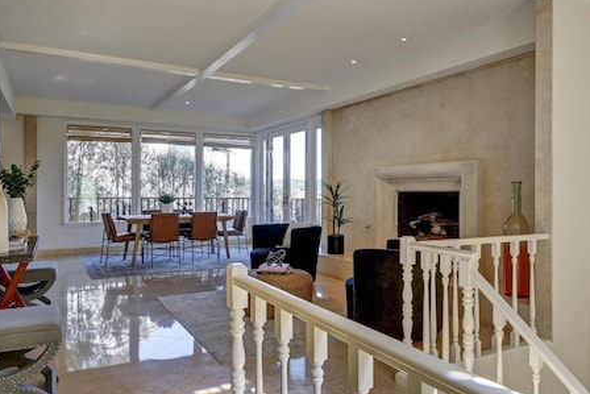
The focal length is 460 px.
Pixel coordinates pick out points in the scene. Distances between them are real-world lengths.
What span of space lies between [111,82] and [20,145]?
2.69 m

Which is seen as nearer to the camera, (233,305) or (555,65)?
(233,305)

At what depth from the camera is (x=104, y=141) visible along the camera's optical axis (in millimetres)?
8770

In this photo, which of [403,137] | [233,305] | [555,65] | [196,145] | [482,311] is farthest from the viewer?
[196,145]

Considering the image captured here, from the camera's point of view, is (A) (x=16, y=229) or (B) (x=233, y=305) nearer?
(B) (x=233, y=305)

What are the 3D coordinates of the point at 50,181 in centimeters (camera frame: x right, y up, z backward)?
(-434, 28, -830)

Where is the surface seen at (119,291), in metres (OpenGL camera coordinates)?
(-2.04, -1.10, -5.38)

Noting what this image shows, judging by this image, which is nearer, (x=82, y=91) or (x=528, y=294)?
(x=528, y=294)

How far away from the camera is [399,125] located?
5.64 meters

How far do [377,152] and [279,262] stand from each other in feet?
7.64

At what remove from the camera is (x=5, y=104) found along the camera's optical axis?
19.8 feet

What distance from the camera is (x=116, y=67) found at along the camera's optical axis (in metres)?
5.79

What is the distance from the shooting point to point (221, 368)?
3055mm

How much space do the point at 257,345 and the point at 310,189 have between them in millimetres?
6089

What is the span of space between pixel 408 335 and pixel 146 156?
7.55 metres

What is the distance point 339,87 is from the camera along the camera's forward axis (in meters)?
6.46

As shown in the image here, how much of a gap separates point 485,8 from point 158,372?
3.77 m

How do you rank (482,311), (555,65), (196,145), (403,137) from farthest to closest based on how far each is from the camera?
(196,145) > (403,137) > (482,311) > (555,65)

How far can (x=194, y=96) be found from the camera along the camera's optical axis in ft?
24.9

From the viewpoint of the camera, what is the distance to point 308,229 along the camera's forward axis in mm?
5255

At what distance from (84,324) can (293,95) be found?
15.8 feet

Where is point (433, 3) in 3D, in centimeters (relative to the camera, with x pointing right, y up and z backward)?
(114, 158, -371)

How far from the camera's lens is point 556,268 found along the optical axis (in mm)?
3348
